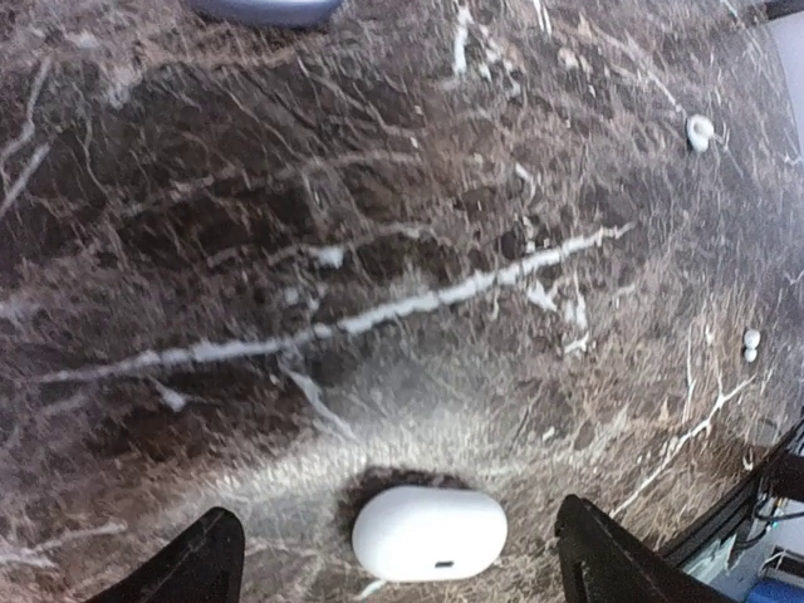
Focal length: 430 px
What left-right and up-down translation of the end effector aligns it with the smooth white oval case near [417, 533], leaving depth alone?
Right by 0.007m, down by 0.043m.

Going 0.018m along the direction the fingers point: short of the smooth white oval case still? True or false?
True.

